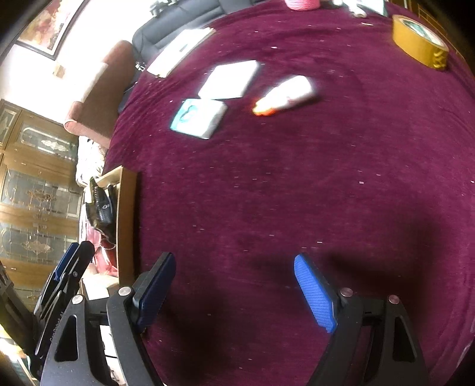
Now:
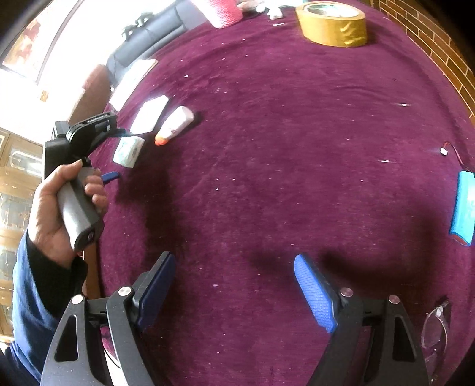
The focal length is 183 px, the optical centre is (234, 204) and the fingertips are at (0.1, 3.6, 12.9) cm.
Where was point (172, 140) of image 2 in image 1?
[283, 112]
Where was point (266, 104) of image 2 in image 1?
[392, 104]
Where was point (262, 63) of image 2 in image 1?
[369, 58]
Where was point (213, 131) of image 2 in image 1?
[341, 115]
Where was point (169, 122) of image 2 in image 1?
[283, 90]
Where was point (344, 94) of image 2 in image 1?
[445, 116]
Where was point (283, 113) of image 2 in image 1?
[410, 119]
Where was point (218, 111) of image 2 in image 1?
[340, 95]
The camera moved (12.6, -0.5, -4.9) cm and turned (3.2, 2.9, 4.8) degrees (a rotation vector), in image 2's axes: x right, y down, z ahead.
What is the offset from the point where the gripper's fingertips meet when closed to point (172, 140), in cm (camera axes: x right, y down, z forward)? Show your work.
In image 1: (283, 112)
Lens distortion: too large to triangulate
Estimated depth ≈ 24.7 cm
Right of the camera ≈ -9.1 cm
Down from the camera ≈ -9.4 cm
From the fingertips = (right, down, depth) - fingertips = (-9.1, -9.4, 24.7) - (0.1, 3.6, 12.9) = (-9.2, -13.0, 11.8) cm
Between the fingers? no
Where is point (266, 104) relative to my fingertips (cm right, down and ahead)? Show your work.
In image 1: (392, 104)
Lens distortion: too large to triangulate
Estimated depth ≈ 18.8 cm
Right of the camera ≈ 3.7 cm
Down from the camera ≈ -11.7 cm
From the fingertips = (right, down, depth) - fingertips = (3.7, -11.7, 18.8) - (0.1, 3.6, 12.9) = (3.6, -15.3, 5.9) cm
Between the fingers? no
